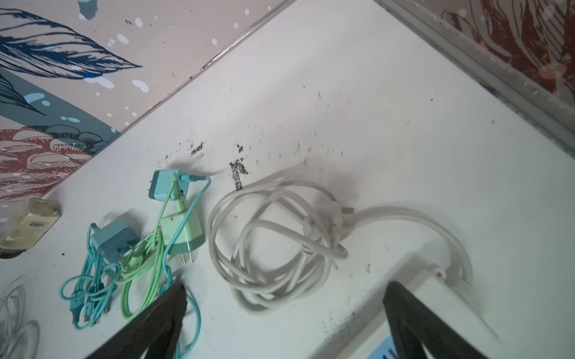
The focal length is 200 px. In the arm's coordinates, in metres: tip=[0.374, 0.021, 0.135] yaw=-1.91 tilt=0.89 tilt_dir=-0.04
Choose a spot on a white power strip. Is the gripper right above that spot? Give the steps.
White power strip: pixel (372, 344)
Where the gripper would land: (322, 275)
Gap right in the image ≈ 0.036 m
Gap up in the image ≈ -0.046 m
Image right, in the arm's axes = (cos(yaw), sin(yaw)) = (cos(-1.91), sin(-1.91)) = (-0.333, -0.943)
Image up, in the arm's axes = (-sin(yaw), cos(yaw)) = (0.943, -0.333)
Move = gap right · image right + gap up · image up = 0.036 · (-0.333, -0.943) + (-0.046) · (0.943, -0.333) = (-0.055, -0.019) m
New position = tip + move = (0.374, 0.021) + (-0.055, -0.019) = (0.319, 0.002) m
Distance to move = √((-0.055)² + (-0.019)²) = 0.058 m
Lined up (within 0.02 m)? 0.058 ≥ 0.02, so no
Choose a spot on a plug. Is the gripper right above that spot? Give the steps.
Plug: pixel (114, 238)
Where the gripper would land: (322, 275)
Gap right in the image ≈ -0.279 m
Gap up in the image ≈ 0.037 m
Image right, in the arm's axes = (cos(yaw), sin(yaw)) = (cos(-1.91), sin(-1.91)) = (-0.333, -0.943)
Image up, in the arm's axes = (-sin(yaw), cos(yaw)) = (0.943, -0.333)
Move = gap right · image right + gap up · image up = -0.279 · (-0.333, -0.943) + 0.037 · (0.943, -0.333) = (0.128, 0.251) m
New position = tip + move = (0.374, 0.021) + (0.128, 0.251) = (0.502, 0.272) m
Distance to move = √(0.128² + 0.251²) = 0.282 m
Lined up (within 0.02 m)? 0.282 ≥ 0.02, so no
